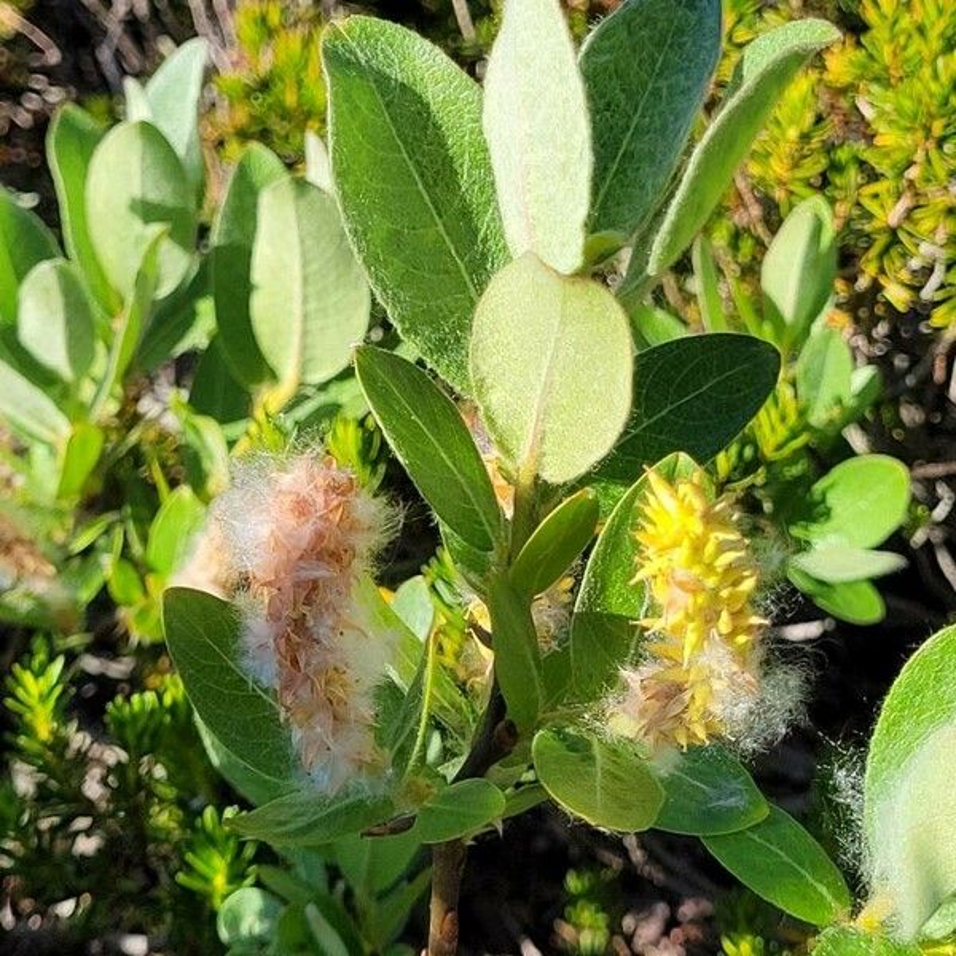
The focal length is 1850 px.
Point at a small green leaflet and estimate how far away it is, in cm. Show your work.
Position in the image: (430, 445)
Edge pixels: (367, 346), (494, 544)
Apparent size = √((494 − 367)² + (544 − 346)²) = 235 px
Physical size ≈ 2.9 cm
Depth = focal length × physical size ÷ apparent size = 1850 × 2.9 ÷ 235 = 22.8 cm
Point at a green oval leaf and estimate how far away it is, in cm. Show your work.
Position in the image: (415, 182)
Edge pixels: (373, 19), (462, 389)
Apparent size = √((462 − 373)² + (389 − 19)²) = 381 px
Physical size ≈ 4.8 cm
Depth = focal length × physical size ÷ apparent size = 1850 × 4.8 ÷ 381 = 23.3 cm
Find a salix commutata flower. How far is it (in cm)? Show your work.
Position in the image: (306, 604)
Edge pixels: (268, 458), (351, 779)
Apparent size = √((351 − 268)² + (779 − 458)²) = 332 px
Physical size ≈ 4.2 cm
Depth = focal length × physical size ÷ apparent size = 1850 × 4.2 ÷ 332 = 23.4 cm
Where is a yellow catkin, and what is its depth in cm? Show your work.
Position in the image: (692, 620)
Edge pixels: (685, 744), (698, 470)
Apparent size = √((698 − 685)² + (744 − 470)²) = 274 px
Physical size ≈ 3.2 cm
Depth = focal length × physical size ÷ apparent size = 1850 × 3.2 ÷ 274 = 21.6 cm
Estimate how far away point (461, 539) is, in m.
0.23
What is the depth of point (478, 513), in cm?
23.2
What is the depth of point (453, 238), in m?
0.23
